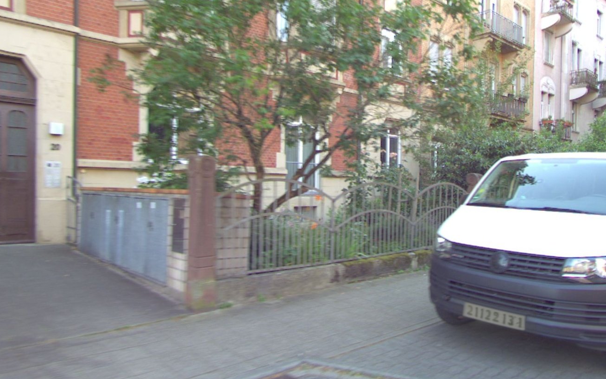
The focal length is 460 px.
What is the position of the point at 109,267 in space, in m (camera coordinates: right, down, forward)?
(-3.11, 1.21, 7.42)

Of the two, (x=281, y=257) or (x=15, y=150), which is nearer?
(x=281, y=257)

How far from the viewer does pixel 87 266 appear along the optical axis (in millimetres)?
7451

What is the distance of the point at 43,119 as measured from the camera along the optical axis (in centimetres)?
958

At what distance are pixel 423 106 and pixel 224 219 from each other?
3.23m

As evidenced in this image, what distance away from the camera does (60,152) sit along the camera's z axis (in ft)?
32.2

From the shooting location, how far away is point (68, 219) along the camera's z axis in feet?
32.1

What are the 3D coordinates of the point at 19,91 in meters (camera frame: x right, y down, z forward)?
(-5.80, -1.93, 9.47)

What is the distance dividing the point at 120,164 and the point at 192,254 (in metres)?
6.17

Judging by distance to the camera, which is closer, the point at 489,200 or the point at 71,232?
the point at 489,200

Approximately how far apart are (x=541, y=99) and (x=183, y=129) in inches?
990

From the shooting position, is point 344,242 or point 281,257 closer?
point 344,242

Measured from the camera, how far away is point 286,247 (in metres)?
7.02

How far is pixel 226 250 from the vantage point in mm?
5902

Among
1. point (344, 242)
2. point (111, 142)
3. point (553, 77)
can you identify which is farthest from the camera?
point (553, 77)

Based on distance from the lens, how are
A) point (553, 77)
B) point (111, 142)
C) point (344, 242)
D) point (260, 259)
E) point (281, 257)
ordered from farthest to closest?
point (553, 77) → point (111, 142) → point (281, 257) → point (344, 242) → point (260, 259)

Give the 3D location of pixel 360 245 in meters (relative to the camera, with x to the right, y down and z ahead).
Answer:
(0.94, 0.88, 7.47)

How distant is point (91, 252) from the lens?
8.38 meters

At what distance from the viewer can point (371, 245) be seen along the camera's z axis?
8360 millimetres

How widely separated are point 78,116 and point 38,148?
1.06 m

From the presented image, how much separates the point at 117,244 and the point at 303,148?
8.76m

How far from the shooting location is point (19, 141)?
954cm

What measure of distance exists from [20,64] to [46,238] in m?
3.51
